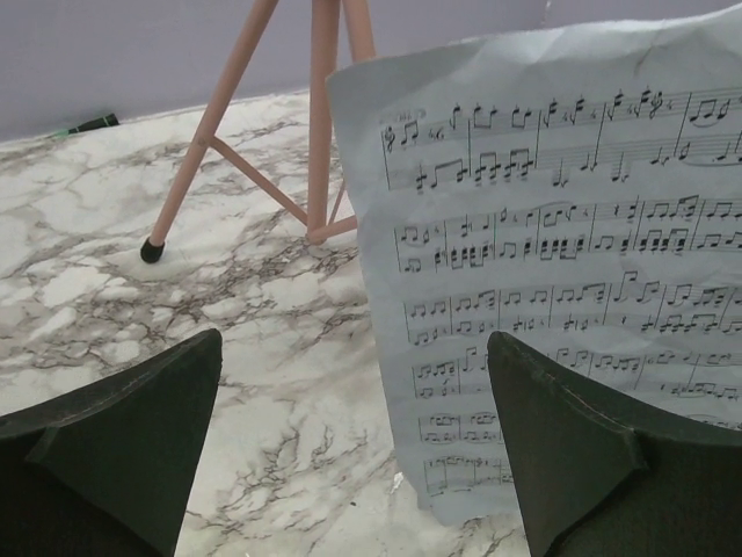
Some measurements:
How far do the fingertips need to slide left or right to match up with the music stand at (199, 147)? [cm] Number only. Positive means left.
13.7
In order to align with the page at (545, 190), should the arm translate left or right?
right
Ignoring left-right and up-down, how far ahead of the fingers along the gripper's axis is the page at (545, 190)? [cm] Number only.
5.3
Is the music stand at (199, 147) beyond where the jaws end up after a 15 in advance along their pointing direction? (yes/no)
no
